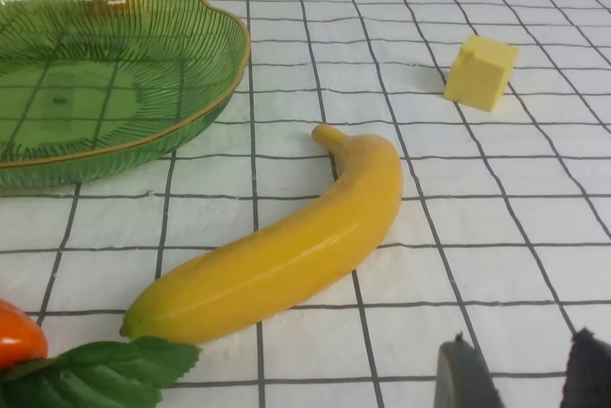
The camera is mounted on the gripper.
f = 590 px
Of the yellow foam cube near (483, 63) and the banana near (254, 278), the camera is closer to the banana.
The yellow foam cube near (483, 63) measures thirty-nine millimetres across.
